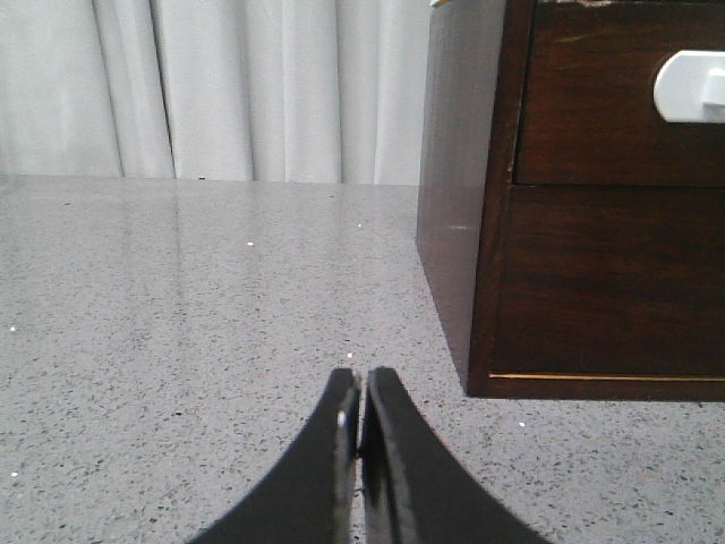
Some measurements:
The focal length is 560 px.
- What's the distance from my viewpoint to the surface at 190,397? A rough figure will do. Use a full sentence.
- The surface at 190,397 lies at roughly 29 centimeters from the camera.
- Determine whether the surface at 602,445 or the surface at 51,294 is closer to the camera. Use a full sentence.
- Of the surface at 602,445 and the surface at 51,294, nearest the camera position is the surface at 602,445.
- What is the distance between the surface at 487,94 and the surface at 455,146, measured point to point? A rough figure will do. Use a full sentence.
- The estimated distance from the surface at 455,146 to the surface at 487,94 is 7 centimeters.
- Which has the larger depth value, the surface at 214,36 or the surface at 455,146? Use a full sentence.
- Comparing the surface at 214,36 with the surface at 455,146, the object at greater depth is the surface at 214,36.
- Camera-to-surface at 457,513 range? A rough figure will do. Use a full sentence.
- Looking through the camera, the surface at 457,513 is about 7 centimeters away.
